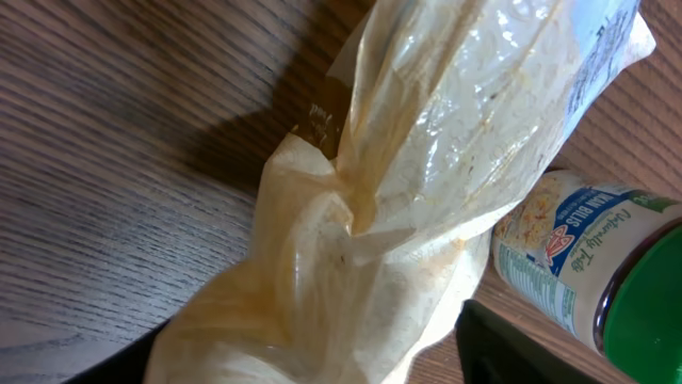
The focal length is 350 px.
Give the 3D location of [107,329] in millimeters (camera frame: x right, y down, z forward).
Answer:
(-91, 53, 132)

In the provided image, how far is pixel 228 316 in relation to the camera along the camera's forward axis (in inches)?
3.04

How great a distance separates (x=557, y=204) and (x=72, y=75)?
0.602ft

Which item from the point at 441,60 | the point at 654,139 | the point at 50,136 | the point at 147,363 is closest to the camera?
the point at 147,363

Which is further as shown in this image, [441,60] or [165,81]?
[165,81]

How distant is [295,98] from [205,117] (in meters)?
0.03

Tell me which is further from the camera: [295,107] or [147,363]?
[295,107]

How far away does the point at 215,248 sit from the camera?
13.5 cm

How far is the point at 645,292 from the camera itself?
0.358ft

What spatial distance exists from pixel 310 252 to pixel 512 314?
0.17 metres

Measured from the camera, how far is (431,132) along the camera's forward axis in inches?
3.39

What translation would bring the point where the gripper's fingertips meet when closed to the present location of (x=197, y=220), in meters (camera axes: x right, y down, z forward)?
(-0.053, -0.024, 0.034)

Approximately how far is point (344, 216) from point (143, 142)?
3.03 inches

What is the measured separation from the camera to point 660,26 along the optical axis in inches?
6.46

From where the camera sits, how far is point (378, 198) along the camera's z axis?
0.282 ft

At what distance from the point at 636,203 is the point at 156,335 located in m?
0.16

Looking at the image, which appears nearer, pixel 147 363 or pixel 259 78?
pixel 147 363

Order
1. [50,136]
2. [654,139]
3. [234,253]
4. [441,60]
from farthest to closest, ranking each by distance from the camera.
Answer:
1. [654,139]
2. [234,253]
3. [50,136]
4. [441,60]

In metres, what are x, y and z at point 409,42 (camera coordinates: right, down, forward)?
(0.016, -0.037, 0.084)

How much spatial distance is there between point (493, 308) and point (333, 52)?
0.534 feet

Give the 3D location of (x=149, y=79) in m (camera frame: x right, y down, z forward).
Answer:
(-0.062, -0.036, 0.110)

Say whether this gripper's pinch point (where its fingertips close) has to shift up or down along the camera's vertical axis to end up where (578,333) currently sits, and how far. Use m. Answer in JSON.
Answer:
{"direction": "down", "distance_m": 0.020}

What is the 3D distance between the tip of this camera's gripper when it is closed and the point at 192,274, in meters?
0.07

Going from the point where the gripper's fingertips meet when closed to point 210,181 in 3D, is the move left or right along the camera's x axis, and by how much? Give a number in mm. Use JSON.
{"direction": "left", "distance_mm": 47}

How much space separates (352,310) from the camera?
0.261 feet

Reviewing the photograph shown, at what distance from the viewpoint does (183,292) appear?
0.449ft

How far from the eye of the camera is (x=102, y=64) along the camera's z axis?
0.344ft
